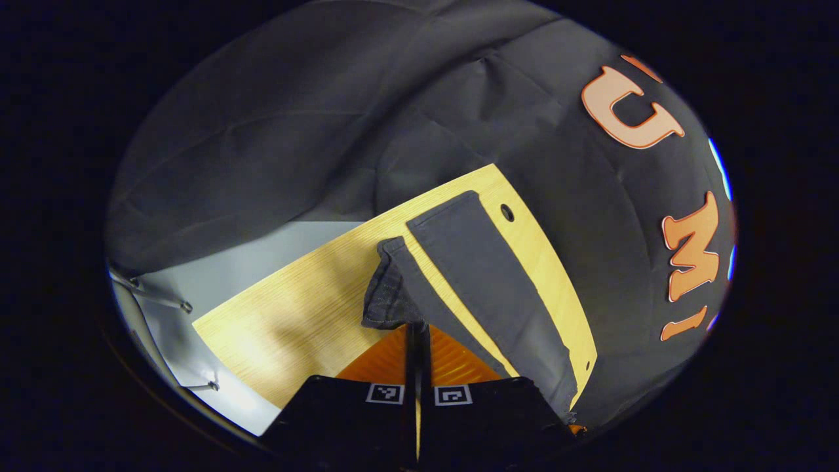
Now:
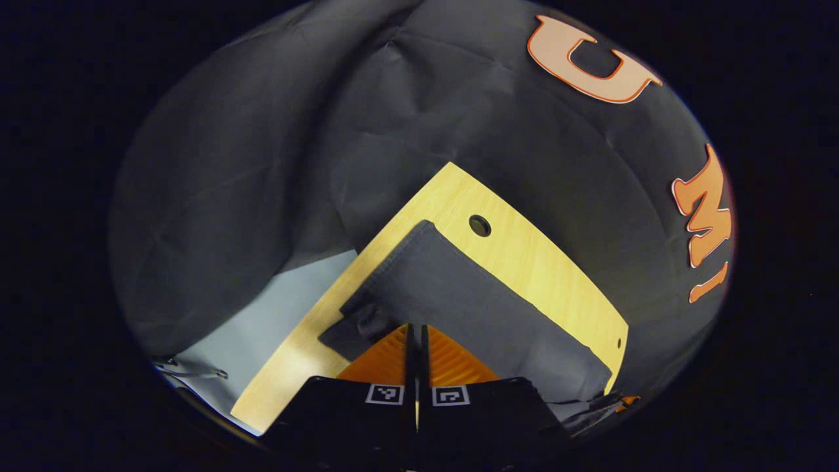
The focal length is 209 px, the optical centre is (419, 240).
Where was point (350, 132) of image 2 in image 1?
[422, 117]
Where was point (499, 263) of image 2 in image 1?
[516, 244]
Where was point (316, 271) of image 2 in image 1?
[329, 231]
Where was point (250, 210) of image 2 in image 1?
[313, 148]
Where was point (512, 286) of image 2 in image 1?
[520, 263]
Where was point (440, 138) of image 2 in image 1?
[488, 144]
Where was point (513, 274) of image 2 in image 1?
[522, 255]
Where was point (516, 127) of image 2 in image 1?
[551, 150]
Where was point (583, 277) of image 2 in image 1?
[571, 288]
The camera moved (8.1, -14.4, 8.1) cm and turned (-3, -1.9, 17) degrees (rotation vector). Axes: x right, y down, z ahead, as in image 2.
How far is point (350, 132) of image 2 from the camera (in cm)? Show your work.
In image 1: (422, 117)
Lens distortion: too large to triangulate
Depth by eye ≈ 49.9 cm
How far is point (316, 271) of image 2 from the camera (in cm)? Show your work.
In image 1: (329, 231)
Lens distortion: too large to triangulate
Depth by eye ≈ 93.8 cm
